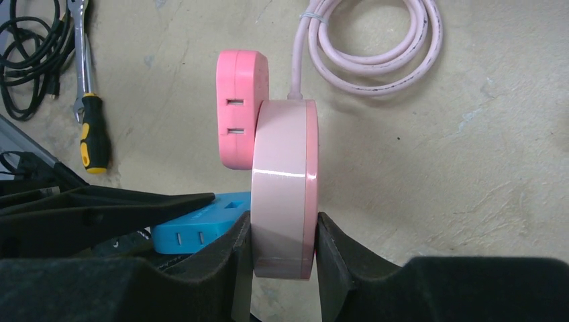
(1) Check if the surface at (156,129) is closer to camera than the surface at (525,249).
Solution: No
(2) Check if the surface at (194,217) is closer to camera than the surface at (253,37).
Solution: Yes
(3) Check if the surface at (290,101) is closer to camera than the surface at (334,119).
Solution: Yes
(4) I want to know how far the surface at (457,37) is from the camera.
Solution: 21.1 centimeters
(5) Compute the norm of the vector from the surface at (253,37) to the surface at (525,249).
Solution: 27.7 centimeters
